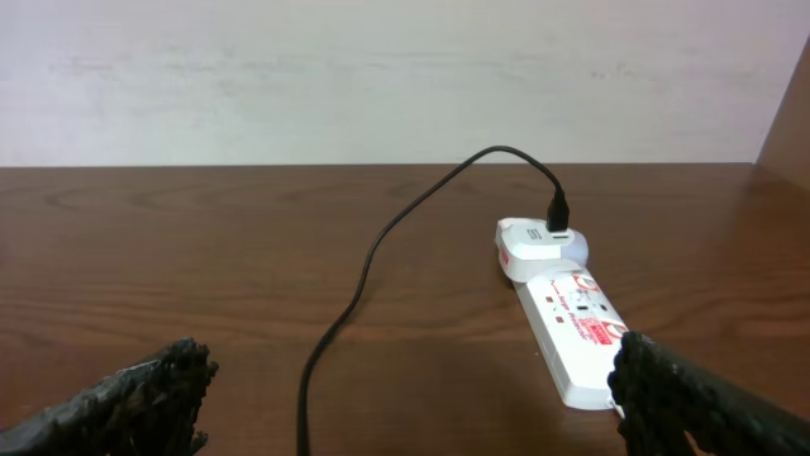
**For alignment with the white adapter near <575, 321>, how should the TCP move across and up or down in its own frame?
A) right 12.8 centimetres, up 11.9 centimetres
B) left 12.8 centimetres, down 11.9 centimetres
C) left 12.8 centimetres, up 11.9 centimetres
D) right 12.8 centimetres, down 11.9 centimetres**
D

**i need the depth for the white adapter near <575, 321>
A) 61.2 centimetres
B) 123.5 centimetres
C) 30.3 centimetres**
C

